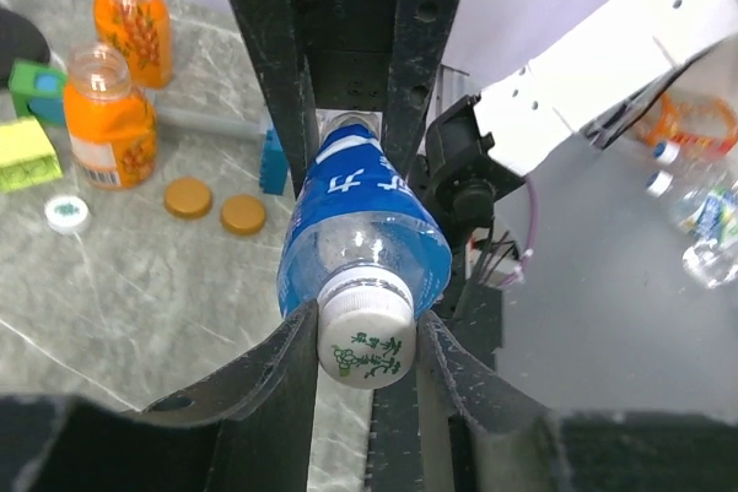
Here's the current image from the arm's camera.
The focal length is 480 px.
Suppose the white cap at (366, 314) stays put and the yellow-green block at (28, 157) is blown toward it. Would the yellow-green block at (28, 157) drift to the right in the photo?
Yes.

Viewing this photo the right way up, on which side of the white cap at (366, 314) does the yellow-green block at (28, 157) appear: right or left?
Left.

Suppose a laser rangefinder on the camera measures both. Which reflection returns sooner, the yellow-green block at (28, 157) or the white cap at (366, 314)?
The white cap.

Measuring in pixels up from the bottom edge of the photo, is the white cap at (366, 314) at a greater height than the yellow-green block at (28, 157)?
No.

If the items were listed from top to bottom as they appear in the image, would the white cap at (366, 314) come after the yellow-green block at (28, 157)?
Yes.

